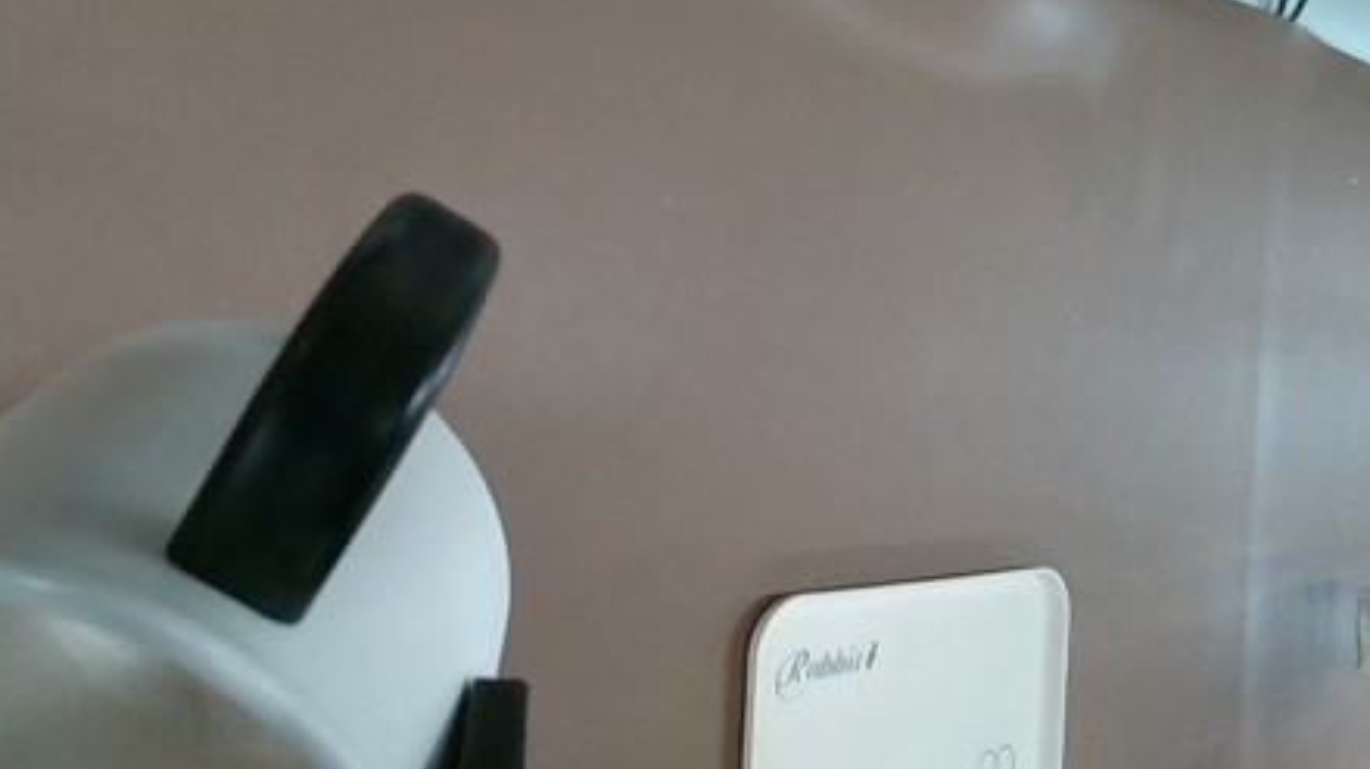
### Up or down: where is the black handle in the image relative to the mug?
up

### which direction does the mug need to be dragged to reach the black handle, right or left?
right

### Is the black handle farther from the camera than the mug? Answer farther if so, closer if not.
closer

